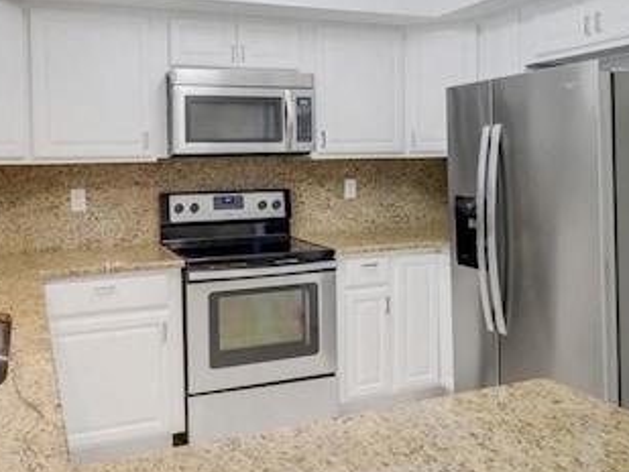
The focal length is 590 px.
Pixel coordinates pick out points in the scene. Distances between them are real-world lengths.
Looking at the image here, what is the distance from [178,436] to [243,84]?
1.68 m

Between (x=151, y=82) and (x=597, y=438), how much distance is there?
242cm

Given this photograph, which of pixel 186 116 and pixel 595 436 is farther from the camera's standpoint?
pixel 186 116

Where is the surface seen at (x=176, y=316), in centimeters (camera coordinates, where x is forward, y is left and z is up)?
(264, 63, -35)

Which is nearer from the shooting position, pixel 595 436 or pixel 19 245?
pixel 595 436

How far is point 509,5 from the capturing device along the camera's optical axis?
2916 millimetres

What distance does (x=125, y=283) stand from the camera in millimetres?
2519

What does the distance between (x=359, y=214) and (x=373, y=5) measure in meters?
1.26

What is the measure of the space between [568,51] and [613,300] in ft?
3.93

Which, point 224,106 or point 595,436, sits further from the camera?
point 224,106

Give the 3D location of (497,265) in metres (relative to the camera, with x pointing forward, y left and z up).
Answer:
(2.43, -0.71, -0.10)

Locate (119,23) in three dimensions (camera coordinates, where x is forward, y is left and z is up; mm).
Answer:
(2666, 943, 1024)

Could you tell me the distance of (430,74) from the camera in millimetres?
3301

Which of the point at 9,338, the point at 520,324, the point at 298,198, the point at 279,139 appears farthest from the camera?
the point at 298,198

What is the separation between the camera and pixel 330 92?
314 centimetres

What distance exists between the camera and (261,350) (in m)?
2.79

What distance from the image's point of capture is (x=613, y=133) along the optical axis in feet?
6.93

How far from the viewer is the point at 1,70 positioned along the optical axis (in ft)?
7.79

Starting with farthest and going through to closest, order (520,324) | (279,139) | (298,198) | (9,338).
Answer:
(298,198)
(279,139)
(520,324)
(9,338)

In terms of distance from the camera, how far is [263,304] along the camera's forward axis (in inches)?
109

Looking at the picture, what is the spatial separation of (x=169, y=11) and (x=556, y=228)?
1.98m

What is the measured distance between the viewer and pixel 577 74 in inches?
83.4

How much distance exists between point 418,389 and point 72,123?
2.20 m
